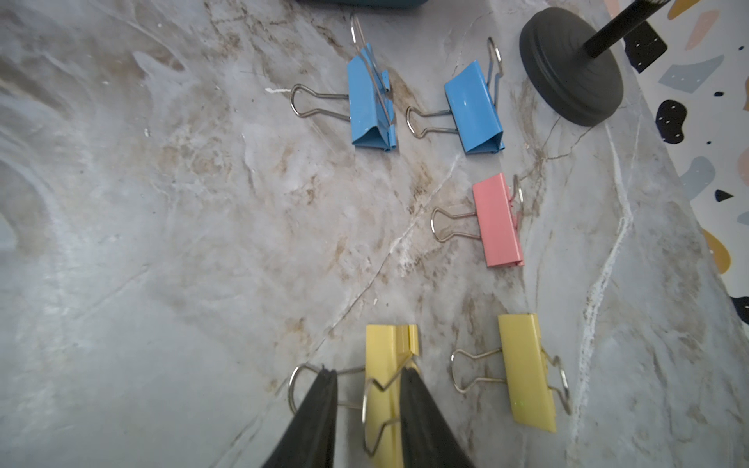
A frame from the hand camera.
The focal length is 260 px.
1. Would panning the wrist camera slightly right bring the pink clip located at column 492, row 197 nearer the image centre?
Yes
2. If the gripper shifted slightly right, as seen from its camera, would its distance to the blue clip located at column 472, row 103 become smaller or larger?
Smaller
